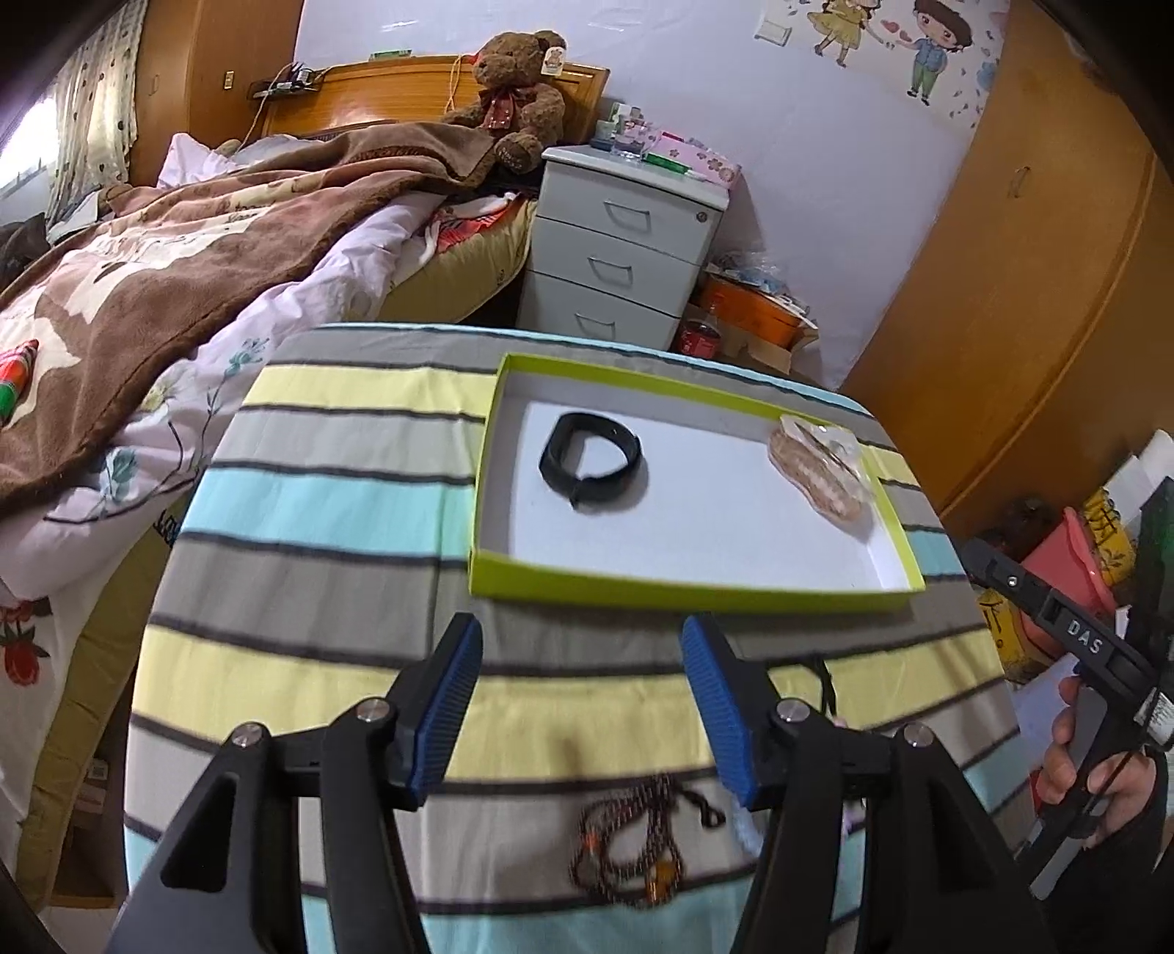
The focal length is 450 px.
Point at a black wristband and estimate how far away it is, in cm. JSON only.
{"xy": [601, 488], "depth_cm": 23.6}
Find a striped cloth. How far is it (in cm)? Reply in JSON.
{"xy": [315, 571], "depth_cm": 18.5}
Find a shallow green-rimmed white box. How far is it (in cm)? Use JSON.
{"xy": [706, 528], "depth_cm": 25.5}
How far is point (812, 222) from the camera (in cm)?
102.3
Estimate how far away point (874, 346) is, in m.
1.132
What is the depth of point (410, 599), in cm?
19.0
